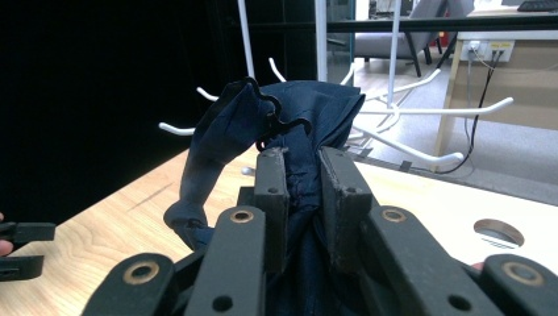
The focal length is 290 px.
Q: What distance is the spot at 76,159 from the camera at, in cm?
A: about 100.5 cm
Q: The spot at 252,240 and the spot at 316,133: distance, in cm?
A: about 5.9 cm
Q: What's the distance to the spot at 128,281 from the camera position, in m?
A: about 0.054 m
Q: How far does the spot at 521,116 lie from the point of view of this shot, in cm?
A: about 117.1 cm
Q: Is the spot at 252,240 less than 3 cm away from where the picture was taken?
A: no
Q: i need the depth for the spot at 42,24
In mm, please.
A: about 851 mm
